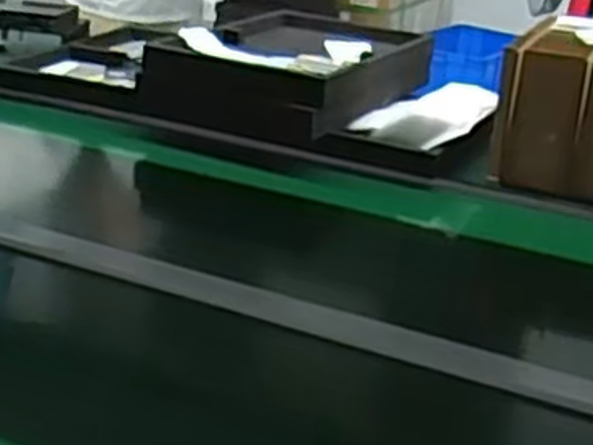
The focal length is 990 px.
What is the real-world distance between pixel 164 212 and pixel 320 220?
0.808ft

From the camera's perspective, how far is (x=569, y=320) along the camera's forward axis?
1.381 meters

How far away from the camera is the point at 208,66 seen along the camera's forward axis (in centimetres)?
136.0

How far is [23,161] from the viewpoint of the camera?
7.207ft

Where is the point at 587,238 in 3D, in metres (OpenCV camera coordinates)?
(0.384, 0.020, 1.315)

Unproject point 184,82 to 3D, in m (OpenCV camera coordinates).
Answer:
(-0.160, -0.199, 1.386)

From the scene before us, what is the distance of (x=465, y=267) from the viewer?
1.402 metres

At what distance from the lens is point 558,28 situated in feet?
4.494

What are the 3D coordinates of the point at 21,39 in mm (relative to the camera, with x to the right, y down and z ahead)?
(-508, -339, 1794)

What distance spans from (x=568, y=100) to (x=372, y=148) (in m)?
0.260

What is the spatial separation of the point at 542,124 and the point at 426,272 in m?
0.282

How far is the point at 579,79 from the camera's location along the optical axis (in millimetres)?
1229

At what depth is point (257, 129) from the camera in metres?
1.362

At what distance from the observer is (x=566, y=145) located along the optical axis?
126.2 centimetres

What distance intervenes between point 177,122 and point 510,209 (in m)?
0.487

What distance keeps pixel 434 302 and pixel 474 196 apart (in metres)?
0.188

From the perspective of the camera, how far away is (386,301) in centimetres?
144.7

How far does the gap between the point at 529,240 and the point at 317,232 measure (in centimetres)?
30.2
